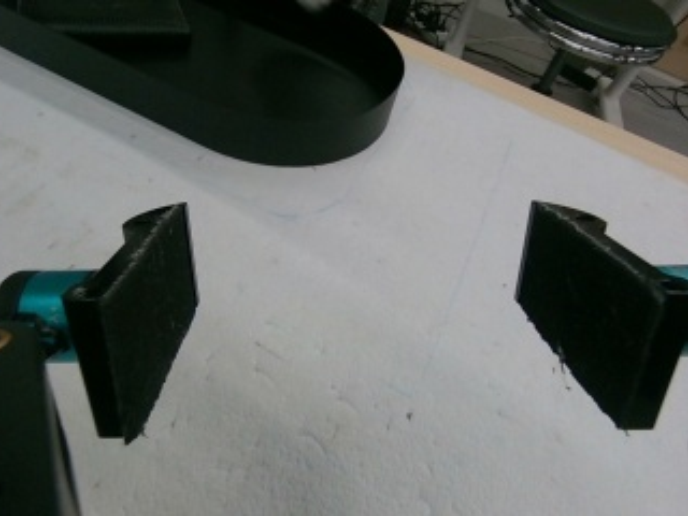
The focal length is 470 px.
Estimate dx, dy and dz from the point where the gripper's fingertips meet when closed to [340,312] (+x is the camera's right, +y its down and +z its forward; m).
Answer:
(-0.004, 0.015, 0.089)

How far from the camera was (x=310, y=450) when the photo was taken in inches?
6.45

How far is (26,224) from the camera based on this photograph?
195mm

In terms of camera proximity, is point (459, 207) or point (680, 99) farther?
point (680, 99)

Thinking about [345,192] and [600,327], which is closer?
[600,327]

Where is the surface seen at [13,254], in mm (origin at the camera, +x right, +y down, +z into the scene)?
(-136, -1, 184)

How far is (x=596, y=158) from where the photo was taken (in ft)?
1.06

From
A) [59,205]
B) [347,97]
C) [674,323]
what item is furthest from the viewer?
[347,97]

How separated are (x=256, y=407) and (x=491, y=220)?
16.3 cm

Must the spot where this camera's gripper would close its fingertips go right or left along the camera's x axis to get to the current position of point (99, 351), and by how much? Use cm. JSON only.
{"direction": "left", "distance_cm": 4.1}

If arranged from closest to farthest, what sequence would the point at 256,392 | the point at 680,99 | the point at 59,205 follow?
1. the point at 256,392
2. the point at 59,205
3. the point at 680,99

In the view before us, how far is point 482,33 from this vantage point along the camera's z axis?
193.0 cm

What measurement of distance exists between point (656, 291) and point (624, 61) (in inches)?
38.20

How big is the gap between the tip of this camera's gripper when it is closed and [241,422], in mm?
82

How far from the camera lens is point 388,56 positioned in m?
0.30

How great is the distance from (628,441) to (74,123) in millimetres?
300

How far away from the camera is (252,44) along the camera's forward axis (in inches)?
12.73

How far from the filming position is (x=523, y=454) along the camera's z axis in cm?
18.1

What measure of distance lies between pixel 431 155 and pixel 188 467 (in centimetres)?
21.5

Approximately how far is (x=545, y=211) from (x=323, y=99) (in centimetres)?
22.2

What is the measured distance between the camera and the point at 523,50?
1.92m

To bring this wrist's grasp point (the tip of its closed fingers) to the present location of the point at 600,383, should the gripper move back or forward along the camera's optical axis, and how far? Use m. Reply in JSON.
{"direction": "back", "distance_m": 0.024}

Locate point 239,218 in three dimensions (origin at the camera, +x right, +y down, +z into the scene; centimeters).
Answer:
(-5.0, -1.9, 22.2)

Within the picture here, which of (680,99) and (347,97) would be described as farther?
(680,99)

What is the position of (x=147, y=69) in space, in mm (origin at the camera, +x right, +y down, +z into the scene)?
(-122, -116, 281)

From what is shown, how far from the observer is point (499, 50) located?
1.87m

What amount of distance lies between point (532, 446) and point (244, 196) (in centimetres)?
16.8
